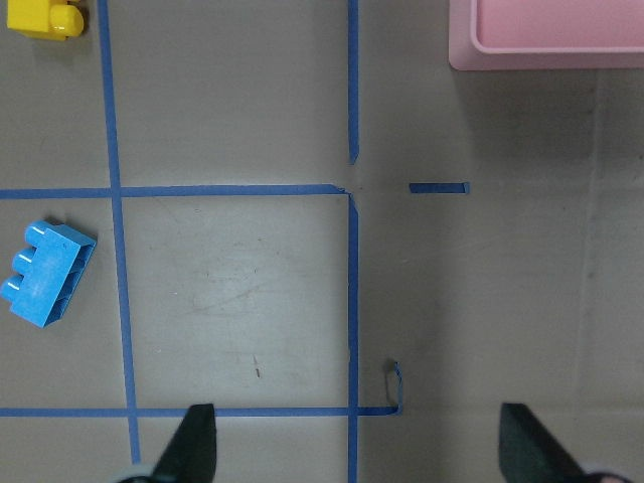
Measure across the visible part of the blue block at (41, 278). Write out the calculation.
True size ~ 10.4 cm
Edges: (24, 318), (66, 224)
Size in the image = sqrt((66 - 24)**2 + (318 - 224)**2) = 103 px
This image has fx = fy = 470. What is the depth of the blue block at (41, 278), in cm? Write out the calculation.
Distance = focal length * true size / size in the image = 470 * 10.4 / 103 = 47.5 cm
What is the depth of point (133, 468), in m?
0.543
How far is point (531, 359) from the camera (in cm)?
51.5
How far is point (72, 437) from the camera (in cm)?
54.0
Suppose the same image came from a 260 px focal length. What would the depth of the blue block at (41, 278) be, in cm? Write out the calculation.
Distance = focal length * true size / size in the image = 260 * 10.4 / 103 = 26.3 cm
